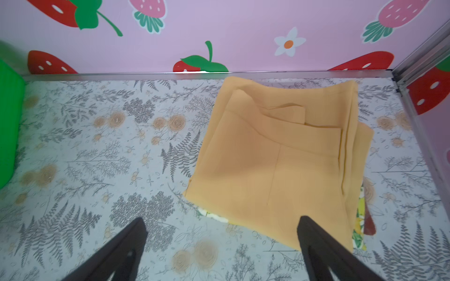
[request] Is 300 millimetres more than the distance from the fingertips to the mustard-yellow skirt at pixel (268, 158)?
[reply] yep
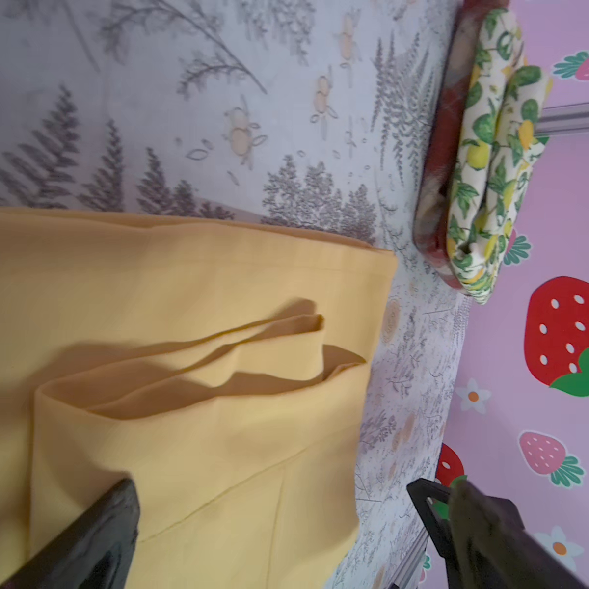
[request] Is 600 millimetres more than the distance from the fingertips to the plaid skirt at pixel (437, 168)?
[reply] yep
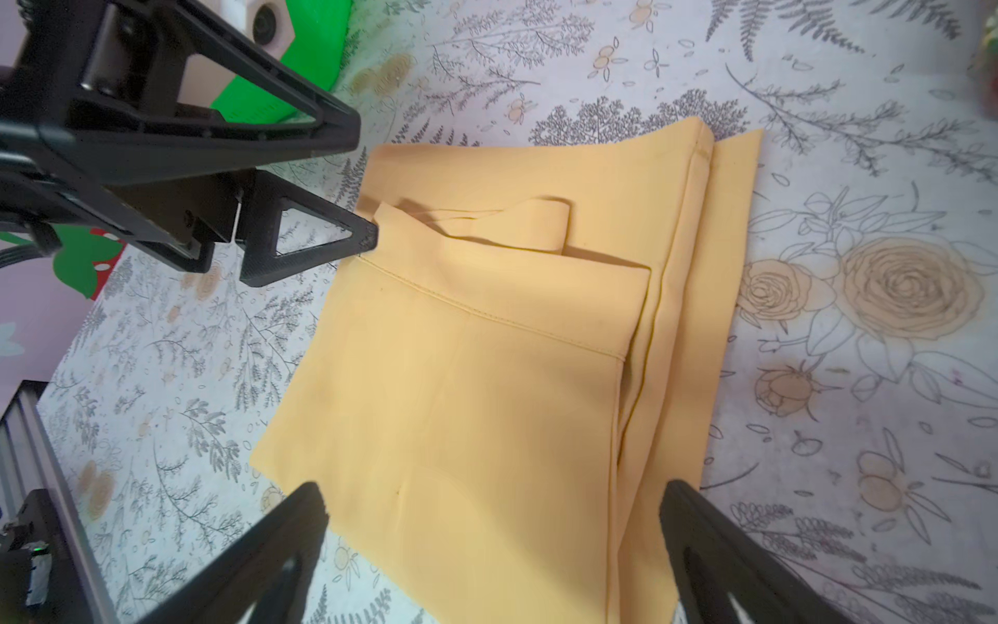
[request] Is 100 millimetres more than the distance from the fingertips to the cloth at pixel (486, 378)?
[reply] yep
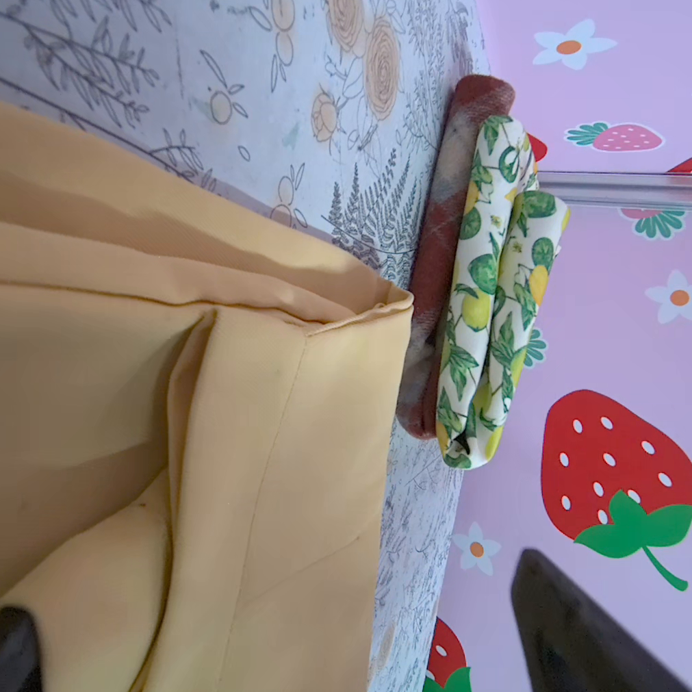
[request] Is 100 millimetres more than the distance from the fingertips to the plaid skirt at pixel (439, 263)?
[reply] nope
